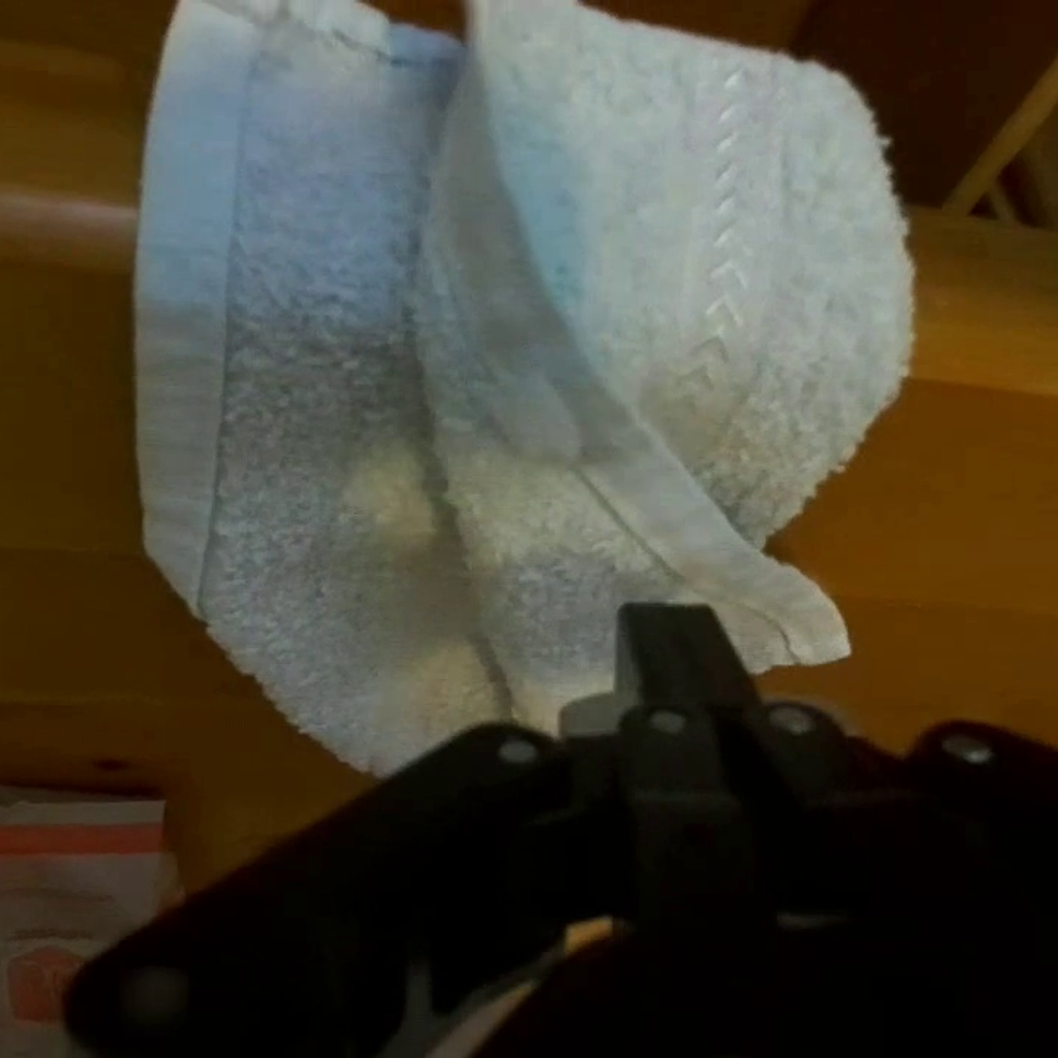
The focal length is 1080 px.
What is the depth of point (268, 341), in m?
0.16
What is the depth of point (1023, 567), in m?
0.26
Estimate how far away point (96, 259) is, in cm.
15.4
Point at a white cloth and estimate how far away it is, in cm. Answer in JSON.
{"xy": [657, 284], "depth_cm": 17.1}
